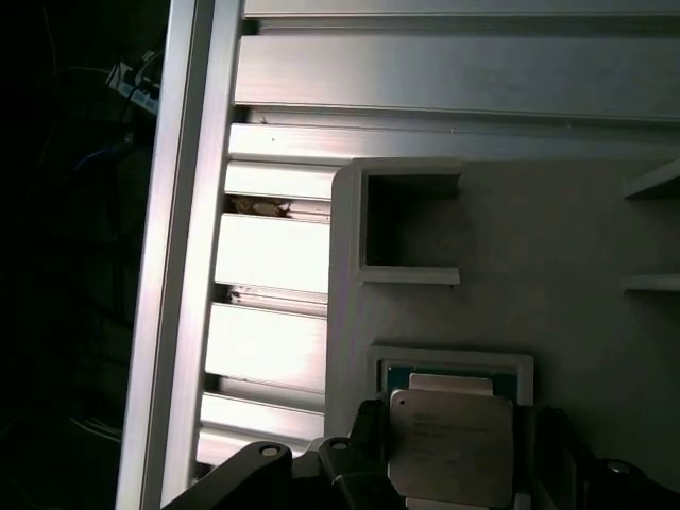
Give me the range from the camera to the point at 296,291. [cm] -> That's 18.0 cm.
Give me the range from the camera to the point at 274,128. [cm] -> That's 18.5 cm.
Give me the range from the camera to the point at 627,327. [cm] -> That's 14.4 cm.
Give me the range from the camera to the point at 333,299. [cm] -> That's 17.2 cm.
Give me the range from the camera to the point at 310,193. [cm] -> That's 18.0 cm.
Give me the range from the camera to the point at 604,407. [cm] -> That's 15.2 cm.
